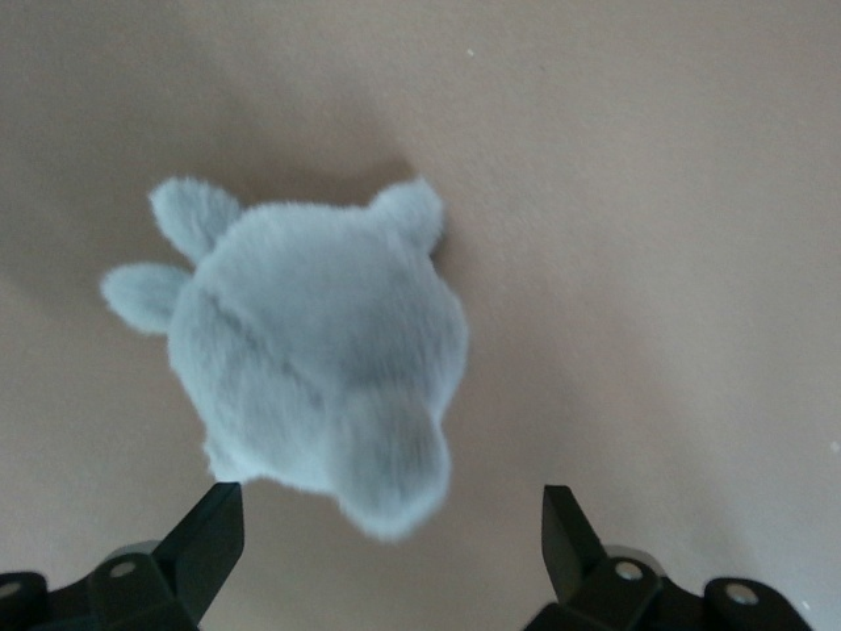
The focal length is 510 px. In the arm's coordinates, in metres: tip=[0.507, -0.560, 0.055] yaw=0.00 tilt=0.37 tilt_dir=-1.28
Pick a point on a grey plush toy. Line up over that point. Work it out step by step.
Grey plush toy: at (317, 362)
Where the gripper would land: (384, 408)
Error right in the picture: about -0.020 m
Error up in the picture: about 0.050 m
Picture right, in the arm's axes = (cos(yaw), sin(yaw)) = (cos(0.00), sin(0.00)) = (1.000, 0.000)
Picture up, in the arm's axes = (-sin(yaw), cos(yaw)) = (0.000, 1.000)
Move = error right * picture right + error up * picture up = -0.020 * (1.000, 0.000) + 0.050 * (0.000, 1.000) = (-0.020, 0.050) m
New position = tip + move = (0.507, -0.560) + (-0.020, 0.050) = (0.487, -0.510) m
Length of the move = sqrt((-0.020)^2 + 0.050^2) = 0.054 m
Lined up to begin with (within 0.02 m)? 0.054 >= 0.02, so no
